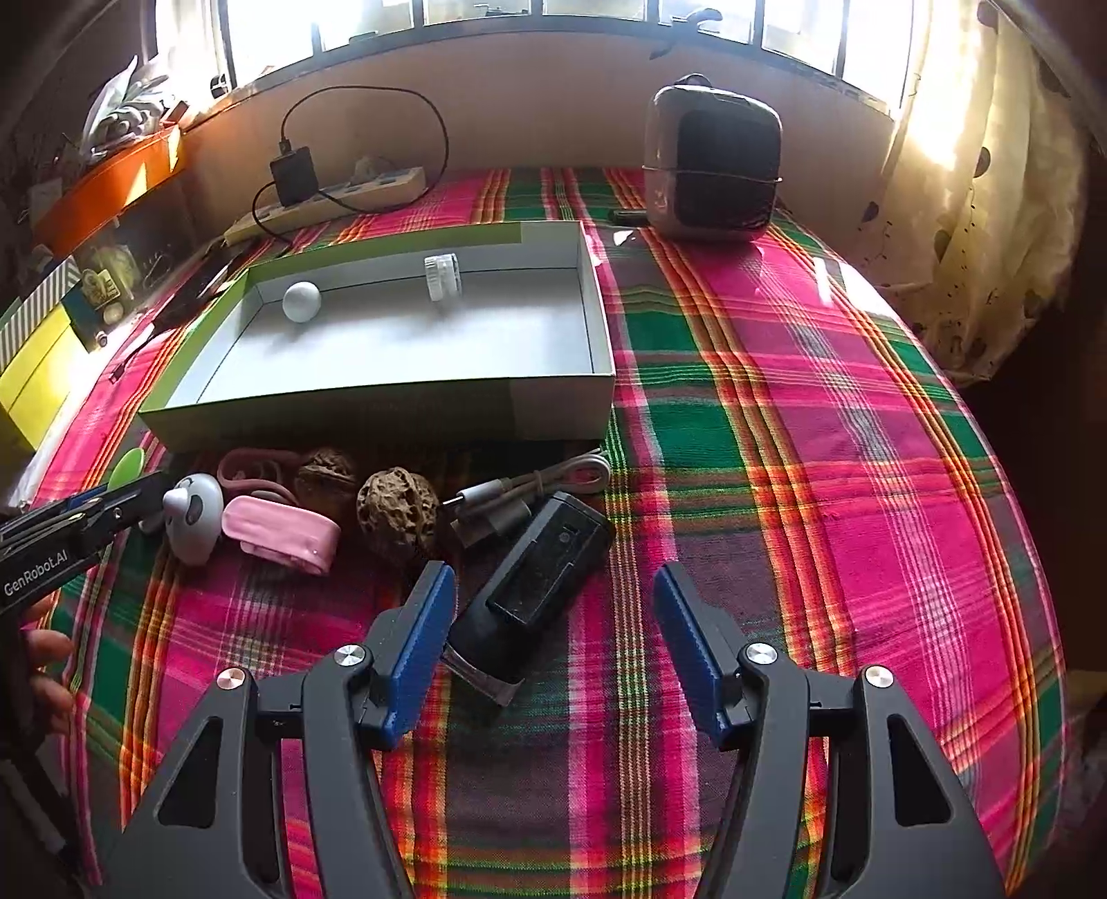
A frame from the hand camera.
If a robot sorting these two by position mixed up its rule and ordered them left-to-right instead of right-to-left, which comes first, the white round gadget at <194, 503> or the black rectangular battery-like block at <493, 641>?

The white round gadget.

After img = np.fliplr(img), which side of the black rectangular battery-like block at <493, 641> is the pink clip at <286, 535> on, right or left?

Right.

